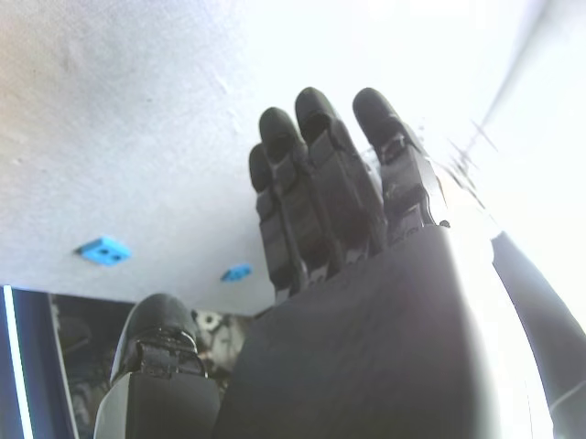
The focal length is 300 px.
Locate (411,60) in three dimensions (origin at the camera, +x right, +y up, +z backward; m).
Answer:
(0.096, 0.170, -0.294)

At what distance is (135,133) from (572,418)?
0.836 metres

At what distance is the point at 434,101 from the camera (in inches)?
15.03

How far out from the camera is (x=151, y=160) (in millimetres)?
240

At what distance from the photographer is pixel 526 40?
1.197 feet

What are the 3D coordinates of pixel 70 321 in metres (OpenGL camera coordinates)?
(-0.902, -0.326, -1.102)

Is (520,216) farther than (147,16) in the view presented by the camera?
Yes

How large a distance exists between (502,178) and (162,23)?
1.864 ft

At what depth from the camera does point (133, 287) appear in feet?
1.336

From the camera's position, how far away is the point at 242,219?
0.392m

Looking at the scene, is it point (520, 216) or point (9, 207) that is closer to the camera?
point (9, 207)

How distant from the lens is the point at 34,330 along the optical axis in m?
0.489

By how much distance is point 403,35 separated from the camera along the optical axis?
26.0 cm

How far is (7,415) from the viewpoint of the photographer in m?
0.387

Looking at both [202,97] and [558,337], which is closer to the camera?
[202,97]

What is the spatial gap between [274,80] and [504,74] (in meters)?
0.362

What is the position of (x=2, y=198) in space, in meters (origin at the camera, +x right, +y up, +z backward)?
(-0.215, 0.025, -0.202)

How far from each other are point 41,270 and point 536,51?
0.608 m

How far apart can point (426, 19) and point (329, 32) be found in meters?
0.102

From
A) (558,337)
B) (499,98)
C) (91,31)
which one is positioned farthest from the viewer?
(558,337)

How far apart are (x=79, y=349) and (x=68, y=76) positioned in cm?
127.2

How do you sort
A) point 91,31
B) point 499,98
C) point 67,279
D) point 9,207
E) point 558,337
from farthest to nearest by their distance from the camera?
1. point 558,337
2. point 499,98
3. point 67,279
4. point 9,207
5. point 91,31

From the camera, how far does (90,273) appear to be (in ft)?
1.088
